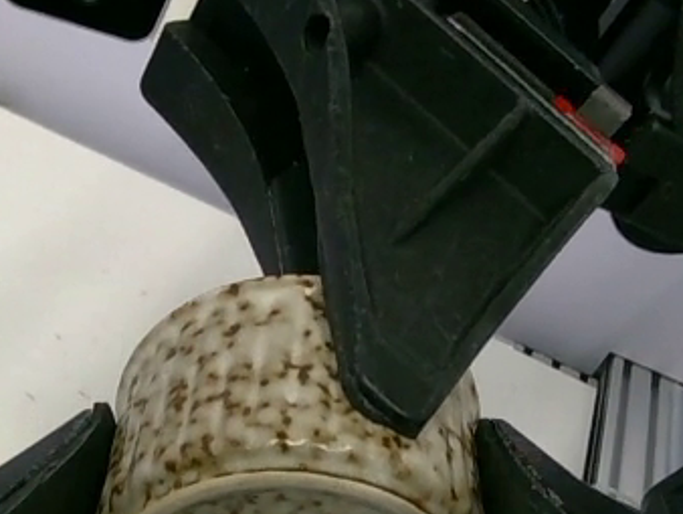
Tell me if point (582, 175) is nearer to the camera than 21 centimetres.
yes

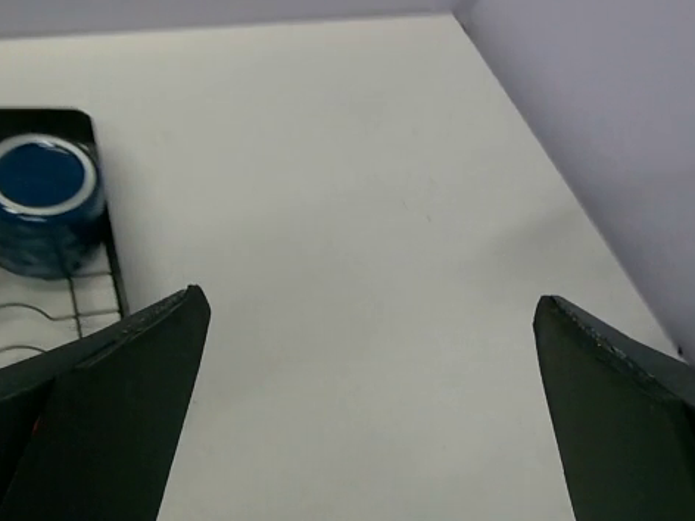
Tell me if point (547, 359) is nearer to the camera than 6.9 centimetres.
no

